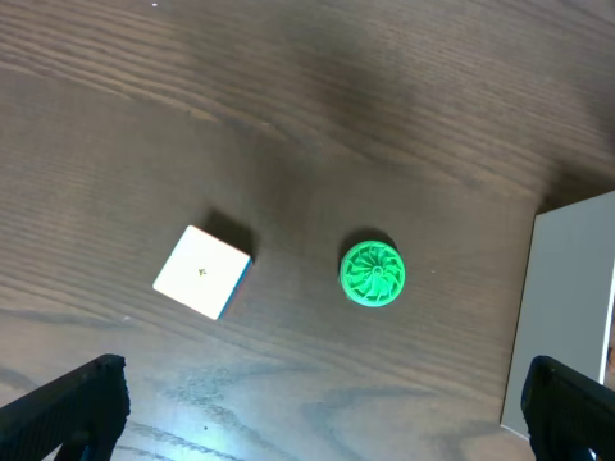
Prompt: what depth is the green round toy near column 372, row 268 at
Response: 0.327m

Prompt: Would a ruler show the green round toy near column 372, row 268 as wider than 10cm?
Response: No

